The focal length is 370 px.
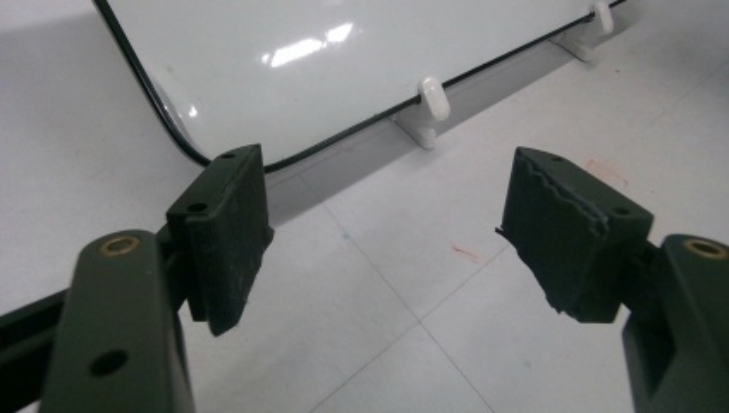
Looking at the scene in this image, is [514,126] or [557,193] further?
[514,126]

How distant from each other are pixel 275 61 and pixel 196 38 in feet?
0.10

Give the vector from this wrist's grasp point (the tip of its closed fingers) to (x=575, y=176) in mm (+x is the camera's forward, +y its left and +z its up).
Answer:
(-16, -47, 3)

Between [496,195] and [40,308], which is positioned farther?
[496,195]

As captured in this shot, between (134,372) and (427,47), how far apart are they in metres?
0.18

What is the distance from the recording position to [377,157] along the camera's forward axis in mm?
203

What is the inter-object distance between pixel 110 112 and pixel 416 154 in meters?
0.16

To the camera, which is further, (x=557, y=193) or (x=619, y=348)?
(x=619, y=348)

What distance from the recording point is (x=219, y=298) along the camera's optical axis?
7.9cm

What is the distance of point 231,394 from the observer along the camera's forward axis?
133 millimetres

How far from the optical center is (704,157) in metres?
0.24

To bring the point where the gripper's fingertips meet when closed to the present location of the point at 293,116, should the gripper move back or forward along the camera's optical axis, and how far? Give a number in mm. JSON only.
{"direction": "forward", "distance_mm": 49}

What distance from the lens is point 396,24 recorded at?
0.18 m

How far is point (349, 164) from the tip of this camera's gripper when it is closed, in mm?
93

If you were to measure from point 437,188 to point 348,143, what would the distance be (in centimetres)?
5.4

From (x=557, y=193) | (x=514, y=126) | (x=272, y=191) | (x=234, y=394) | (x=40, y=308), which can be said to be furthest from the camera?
(x=514, y=126)

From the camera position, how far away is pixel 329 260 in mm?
167

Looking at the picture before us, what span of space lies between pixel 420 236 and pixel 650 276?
11.0cm

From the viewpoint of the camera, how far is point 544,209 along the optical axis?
0.309 feet

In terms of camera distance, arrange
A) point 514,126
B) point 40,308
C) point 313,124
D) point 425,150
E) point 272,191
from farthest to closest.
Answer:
point 514,126 > point 425,150 > point 272,191 > point 313,124 > point 40,308

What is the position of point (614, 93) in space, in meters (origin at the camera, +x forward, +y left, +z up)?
(0.269, -0.181, 0.082)

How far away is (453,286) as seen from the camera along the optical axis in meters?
0.17

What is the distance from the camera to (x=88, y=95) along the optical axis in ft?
0.65

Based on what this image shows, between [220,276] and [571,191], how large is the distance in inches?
3.14

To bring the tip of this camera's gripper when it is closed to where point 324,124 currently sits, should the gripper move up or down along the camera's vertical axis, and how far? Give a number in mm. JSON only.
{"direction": "up", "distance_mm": 31}

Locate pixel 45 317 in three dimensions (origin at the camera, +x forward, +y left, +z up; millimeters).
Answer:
(65, 56, -19)

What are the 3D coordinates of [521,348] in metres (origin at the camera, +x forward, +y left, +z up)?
(0.157, -0.067, -0.060)
